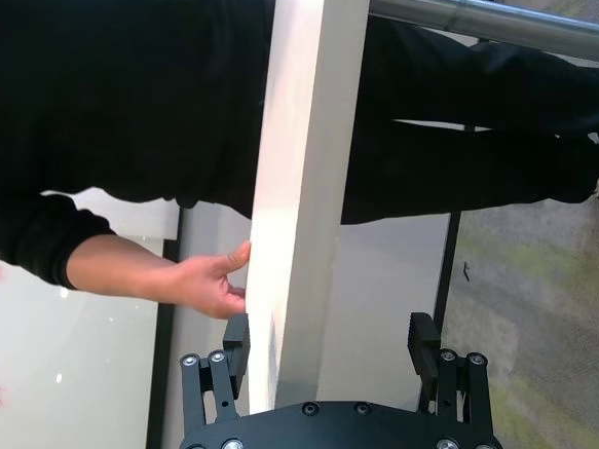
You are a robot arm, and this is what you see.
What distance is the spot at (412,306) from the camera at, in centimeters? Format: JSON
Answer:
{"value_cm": 153.0}
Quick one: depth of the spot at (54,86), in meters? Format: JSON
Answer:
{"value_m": 0.489}
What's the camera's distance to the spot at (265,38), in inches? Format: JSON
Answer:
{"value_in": 22.7}
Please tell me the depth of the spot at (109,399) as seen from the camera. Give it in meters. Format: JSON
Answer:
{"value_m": 1.404}
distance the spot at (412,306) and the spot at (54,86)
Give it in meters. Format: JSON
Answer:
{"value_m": 1.359}
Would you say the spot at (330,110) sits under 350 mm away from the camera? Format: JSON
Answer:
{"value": true}
